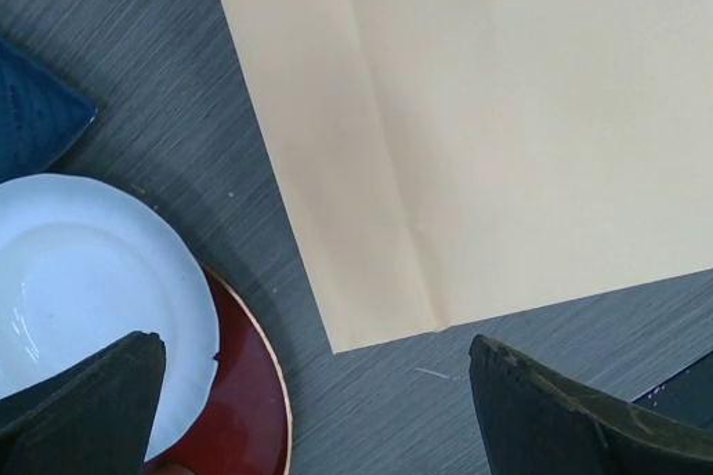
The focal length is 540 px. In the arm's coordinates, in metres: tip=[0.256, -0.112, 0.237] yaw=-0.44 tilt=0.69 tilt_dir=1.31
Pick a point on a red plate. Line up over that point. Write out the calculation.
Red plate: at (238, 443)
Where the gripper would land: (352, 266)
Error right in the picture ≈ -0.095 m
Error up in the picture ≈ -0.160 m
Picture right, in the arm's axes = (cos(yaw), sin(yaw)) = (cos(-0.44), sin(-0.44)) = (0.905, -0.426)
Picture up, in the arm's axes = (-sin(yaw), cos(yaw)) = (0.426, 0.905)
Move = error right * picture right + error up * picture up = -0.095 * (0.905, -0.426) + (-0.160) * (0.426, 0.905) = (-0.154, -0.104) m
Target = tip + move = (0.256, -0.112) + (-0.154, -0.104) = (0.102, -0.216) m
Distance to move = sqrt((-0.154)^2 + (-0.104)^2) = 0.186 m
Already lined up (within 0.02 m)? 0.186 >= 0.02, so no
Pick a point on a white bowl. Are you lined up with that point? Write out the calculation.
White bowl: at (54, 265)
Where the gripper would land: (352, 266)
Error right in the picture ≈ -0.218 m
Error up in the picture ≈ -0.022 m
Picture right, in the arm's axes = (cos(yaw), sin(yaw)) = (cos(-0.44), sin(-0.44)) = (0.905, -0.426)
Picture up, in the arm's axes = (-sin(yaw), cos(yaw)) = (0.426, 0.905)
Move = error right * picture right + error up * picture up = -0.218 * (0.905, -0.426) + (-0.022) * (0.426, 0.905) = (-0.207, 0.073) m
Target = tip + move = (0.256, -0.112) + (-0.207, 0.073) = (0.049, -0.039) m
Distance to move = sqrt((-0.207)^2 + 0.073^2) = 0.219 m
Lined up (within 0.02 m)? 0.219 >= 0.02, so no
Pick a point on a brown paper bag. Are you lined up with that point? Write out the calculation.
Brown paper bag: at (511, 126)
Where the gripper would land: (352, 266)
Error right in the picture ≈ 0.069 m
Error up in the picture ≈ 0.063 m
Picture right, in the arm's axes = (cos(yaw), sin(yaw)) = (cos(-0.44), sin(-0.44)) = (0.905, -0.426)
Picture up, in the arm's axes = (-sin(yaw), cos(yaw)) = (0.426, 0.905)
Move = error right * picture right + error up * picture up = 0.069 * (0.905, -0.426) + 0.063 * (0.426, 0.905) = (0.089, 0.028) m
Target = tip + move = (0.256, -0.112) + (0.089, 0.028) = (0.345, -0.084) m
Distance to move = sqrt(0.089^2 + 0.028^2) = 0.093 m
Lined up (within 0.02 m)? 0.093 >= 0.02, so no
